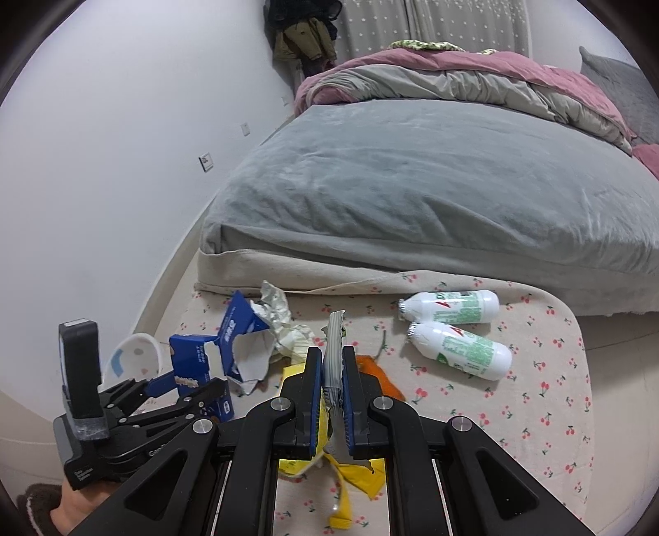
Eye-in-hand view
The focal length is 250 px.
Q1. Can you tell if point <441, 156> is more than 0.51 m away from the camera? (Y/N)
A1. N

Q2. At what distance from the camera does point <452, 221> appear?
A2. 25.8 cm

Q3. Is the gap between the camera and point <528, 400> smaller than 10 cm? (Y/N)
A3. N

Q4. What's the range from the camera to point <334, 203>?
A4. 27.8 cm

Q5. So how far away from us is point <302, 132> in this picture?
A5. 43.4 cm

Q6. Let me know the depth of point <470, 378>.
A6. 23.0 cm

